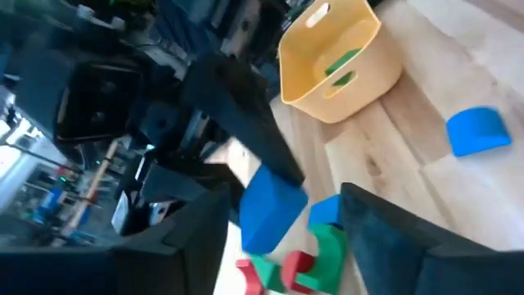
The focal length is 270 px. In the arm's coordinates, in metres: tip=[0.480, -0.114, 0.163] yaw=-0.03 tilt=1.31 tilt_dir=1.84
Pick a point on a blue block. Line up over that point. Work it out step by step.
Blue block: at (270, 208)
Where the gripper would land: (291, 198)
Gap right in the image ≈ -0.009 m
Gap up in the image ≈ -0.003 m
Image right, in the arm's axes = (cos(yaw), sin(yaw)) = (cos(-0.03), sin(-0.03)) = (1.000, -0.030)
Image up, in the arm's axes = (-sin(yaw), cos(yaw)) = (0.030, 1.000)
Move = gap right * image right + gap up * image up = -0.009 * (1.000, -0.030) + (-0.003) * (0.030, 1.000) = (-0.009, -0.003) m
New position = tip + move = (0.480, -0.114) + (-0.009, -0.003) = (0.471, -0.117) m
Distance to move = sqrt((-0.009)^2 + (-0.003)^2) = 0.009 m
Lined up to begin with (within 0.02 m)? 0.009 < 0.02, so yes
